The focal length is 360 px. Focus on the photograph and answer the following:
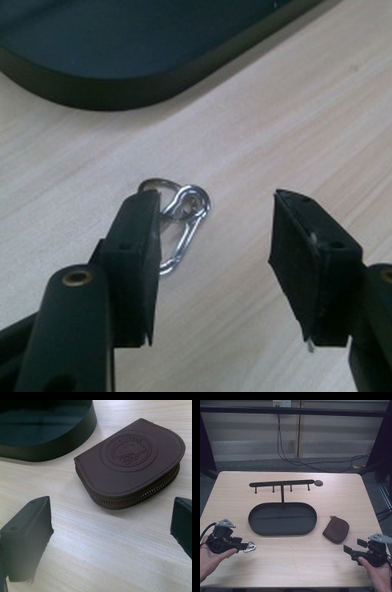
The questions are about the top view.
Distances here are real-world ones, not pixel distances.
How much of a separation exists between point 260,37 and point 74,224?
15.5 centimetres

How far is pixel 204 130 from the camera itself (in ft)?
0.65

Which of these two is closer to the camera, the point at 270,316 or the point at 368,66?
the point at 270,316

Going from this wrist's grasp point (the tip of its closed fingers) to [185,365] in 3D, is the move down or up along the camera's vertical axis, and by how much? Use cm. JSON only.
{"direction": "down", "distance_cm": 6.9}

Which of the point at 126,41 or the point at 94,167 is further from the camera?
the point at 126,41

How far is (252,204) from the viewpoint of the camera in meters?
0.19

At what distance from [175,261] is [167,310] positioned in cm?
2.3

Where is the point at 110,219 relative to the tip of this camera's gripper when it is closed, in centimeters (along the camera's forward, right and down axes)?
(5.7, -4.7, 0.4)

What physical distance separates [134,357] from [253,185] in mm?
104

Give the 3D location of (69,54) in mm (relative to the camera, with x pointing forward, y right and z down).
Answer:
(193, -70, -78)

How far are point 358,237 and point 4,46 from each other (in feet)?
0.67

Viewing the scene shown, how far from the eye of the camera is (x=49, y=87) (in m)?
0.17

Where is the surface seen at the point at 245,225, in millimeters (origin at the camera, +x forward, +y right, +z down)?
(186, 26, 16)

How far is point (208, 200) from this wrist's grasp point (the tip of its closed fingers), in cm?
7.0

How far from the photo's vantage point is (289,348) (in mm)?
172

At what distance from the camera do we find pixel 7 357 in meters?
0.06

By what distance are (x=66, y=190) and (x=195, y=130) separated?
2.98 inches

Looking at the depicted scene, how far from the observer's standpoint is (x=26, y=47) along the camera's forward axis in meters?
0.19

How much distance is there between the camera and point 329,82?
228 millimetres

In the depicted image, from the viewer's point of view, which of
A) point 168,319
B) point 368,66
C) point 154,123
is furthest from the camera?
point 368,66

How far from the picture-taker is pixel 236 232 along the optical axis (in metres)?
0.18

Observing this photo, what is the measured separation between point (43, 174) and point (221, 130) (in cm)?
9.7

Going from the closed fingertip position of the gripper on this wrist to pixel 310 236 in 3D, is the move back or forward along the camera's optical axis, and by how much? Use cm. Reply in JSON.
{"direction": "back", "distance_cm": 3.4}

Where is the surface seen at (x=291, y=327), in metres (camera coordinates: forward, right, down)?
(0.175, 0.047, 0.065)

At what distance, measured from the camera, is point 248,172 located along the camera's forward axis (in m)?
0.20

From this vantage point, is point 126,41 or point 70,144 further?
point 126,41

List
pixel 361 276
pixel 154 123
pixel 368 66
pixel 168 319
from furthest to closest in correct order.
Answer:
pixel 368 66 → pixel 154 123 → pixel 168 319 → pixel 361 276
